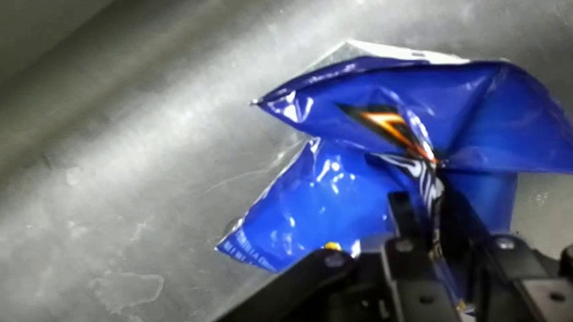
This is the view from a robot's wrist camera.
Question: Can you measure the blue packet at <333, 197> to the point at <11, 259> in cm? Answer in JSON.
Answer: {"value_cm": 17.4}

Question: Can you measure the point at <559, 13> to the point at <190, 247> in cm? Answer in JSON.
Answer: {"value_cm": 20.2}

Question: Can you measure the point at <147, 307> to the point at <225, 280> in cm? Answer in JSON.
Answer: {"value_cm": 4.3}

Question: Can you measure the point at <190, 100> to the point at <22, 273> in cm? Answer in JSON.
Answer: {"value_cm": 12.3}

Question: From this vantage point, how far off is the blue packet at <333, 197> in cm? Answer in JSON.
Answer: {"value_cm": 17.4}

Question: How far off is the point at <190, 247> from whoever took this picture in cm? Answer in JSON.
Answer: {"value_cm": 24.9}

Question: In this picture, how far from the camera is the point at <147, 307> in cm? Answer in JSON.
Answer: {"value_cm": 25.9}

